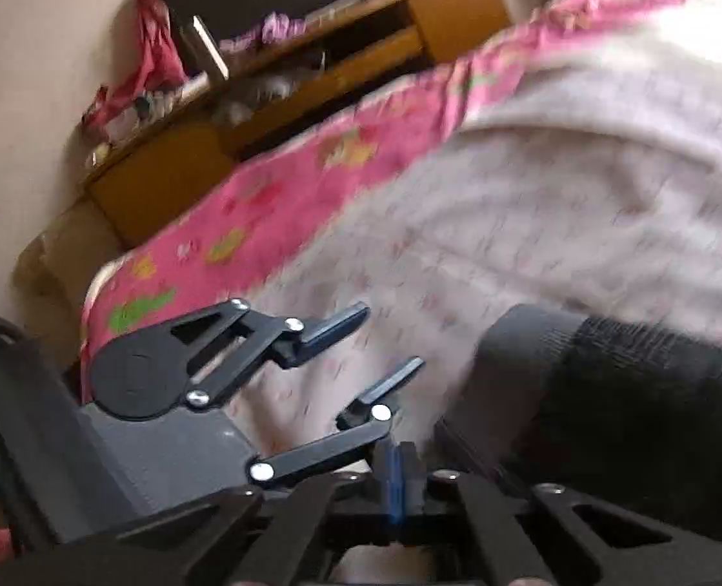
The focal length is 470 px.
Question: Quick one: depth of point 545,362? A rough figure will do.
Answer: 19 centimeters.

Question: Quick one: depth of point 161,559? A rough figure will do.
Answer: 6 centimeters.

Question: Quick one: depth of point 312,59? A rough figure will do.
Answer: 124 centimeters.

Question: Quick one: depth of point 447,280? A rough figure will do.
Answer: 35 centimeters.

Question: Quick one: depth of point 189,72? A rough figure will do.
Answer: 125 centimeters.

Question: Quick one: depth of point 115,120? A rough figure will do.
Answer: 117 centimeters.

